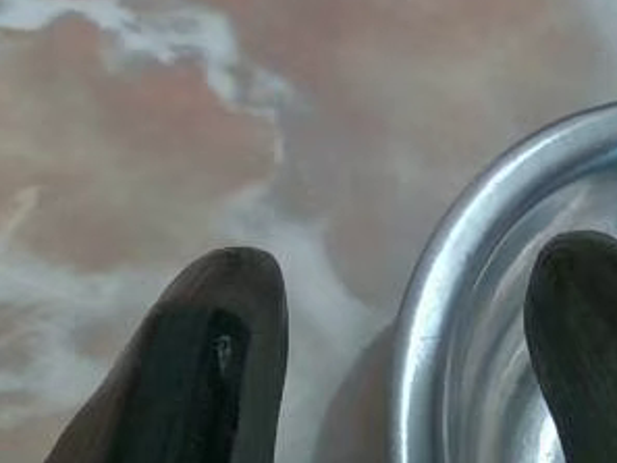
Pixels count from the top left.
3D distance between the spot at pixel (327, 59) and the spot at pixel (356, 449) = 9 cm
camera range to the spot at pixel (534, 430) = 15 cm
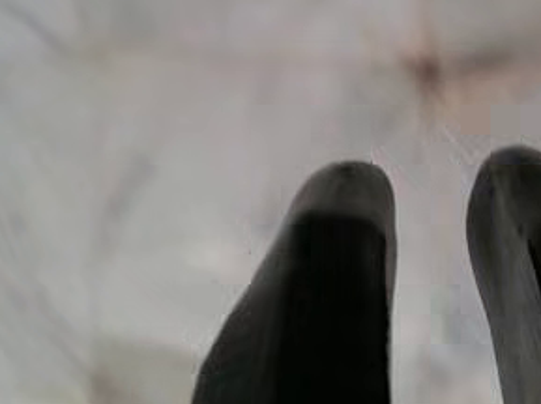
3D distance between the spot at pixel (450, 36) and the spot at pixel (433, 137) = 9 cm
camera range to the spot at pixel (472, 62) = 65 cm
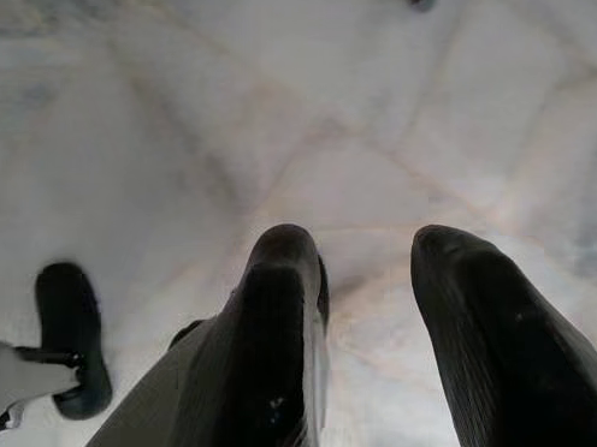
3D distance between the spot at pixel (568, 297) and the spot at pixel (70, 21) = 77 cm
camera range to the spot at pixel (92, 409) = 63 cm
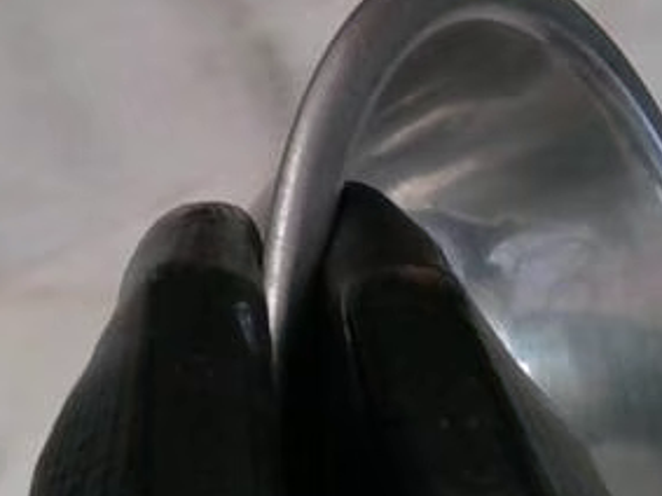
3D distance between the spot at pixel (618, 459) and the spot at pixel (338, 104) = 12 cm
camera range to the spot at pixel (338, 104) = 9 cm
